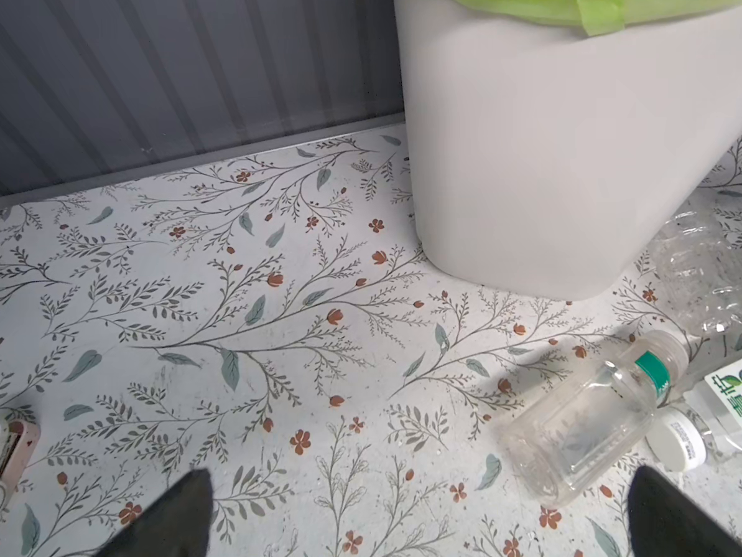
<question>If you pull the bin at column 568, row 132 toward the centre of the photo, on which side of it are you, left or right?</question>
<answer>left</answer>
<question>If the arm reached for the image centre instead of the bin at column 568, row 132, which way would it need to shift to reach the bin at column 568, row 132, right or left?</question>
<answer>right</answer>
